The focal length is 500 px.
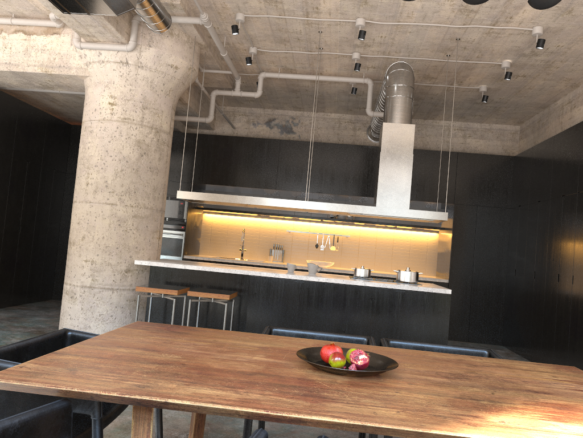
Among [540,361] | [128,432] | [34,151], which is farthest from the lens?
[34,151]

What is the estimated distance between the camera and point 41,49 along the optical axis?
5.93 m

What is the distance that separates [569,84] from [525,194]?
1613 millimetres

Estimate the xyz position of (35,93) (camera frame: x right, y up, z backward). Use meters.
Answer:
(-3.78, 1.84, -7.45)

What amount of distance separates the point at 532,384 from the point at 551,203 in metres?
5.04

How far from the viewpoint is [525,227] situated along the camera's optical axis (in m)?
7.38

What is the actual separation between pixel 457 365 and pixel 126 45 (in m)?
4.73

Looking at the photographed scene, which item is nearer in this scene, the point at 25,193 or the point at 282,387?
the point at 282,387

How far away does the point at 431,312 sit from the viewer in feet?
17.7

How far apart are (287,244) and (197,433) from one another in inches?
270

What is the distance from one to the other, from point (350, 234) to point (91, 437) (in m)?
7.40

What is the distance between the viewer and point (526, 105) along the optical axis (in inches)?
314

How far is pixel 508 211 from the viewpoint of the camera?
8.07 meters

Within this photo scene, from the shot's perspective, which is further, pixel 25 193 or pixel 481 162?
pixel 481 162

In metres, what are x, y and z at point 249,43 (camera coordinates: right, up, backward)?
(-0.54, 2.25, -6.48)

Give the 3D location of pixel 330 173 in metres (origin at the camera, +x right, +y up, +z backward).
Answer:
(0.64, 0.76, -8.33)

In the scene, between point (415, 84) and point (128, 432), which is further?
point (415, 84)

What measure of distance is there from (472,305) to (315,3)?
5.26 meters

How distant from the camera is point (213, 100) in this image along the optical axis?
7288 mm

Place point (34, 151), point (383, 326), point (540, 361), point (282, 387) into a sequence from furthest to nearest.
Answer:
1. point (34, 151)
2. point (540, 361)
3. point (383, 326)
4. point (282, 387)

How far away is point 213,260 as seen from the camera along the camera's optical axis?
8.43 metres

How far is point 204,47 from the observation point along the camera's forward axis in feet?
20.9

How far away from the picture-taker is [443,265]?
8.57 meters
